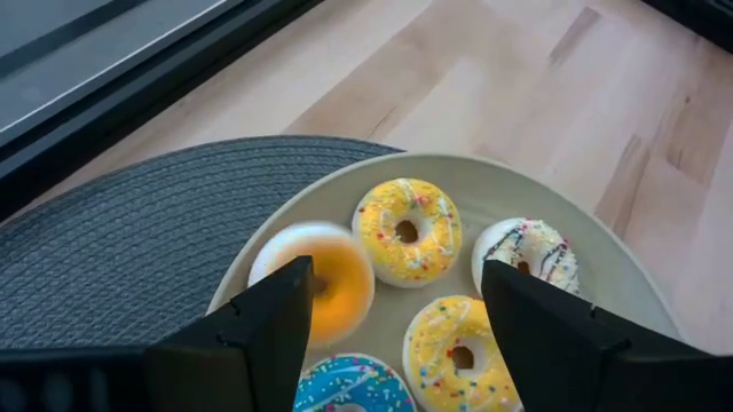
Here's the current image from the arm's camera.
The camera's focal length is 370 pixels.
how far left or right do the fingers have to go to be in line with the pale-yellow plate @ 597,245
Answer:
right: 102 mm
What is the projected distance from the fingertips to the pale-yellow plate @ 597,245 along the approach direction?
Answer:
69 mm
